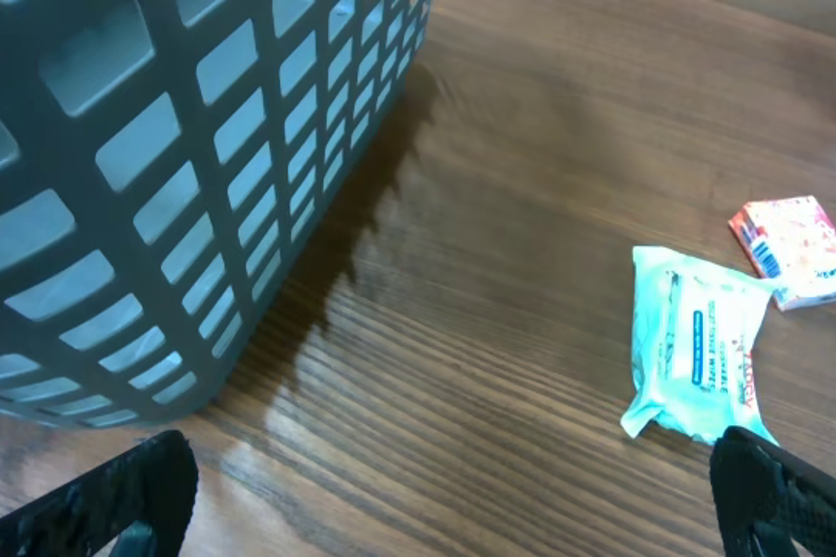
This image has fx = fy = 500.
Side of the small red-and-white box near (801, 252) with respect to the end effector: left or right?
right
How far ahead along the tool axis is the small red-and-white box near (801, 252) from the TCP in centimeters? Digits only.
22.2
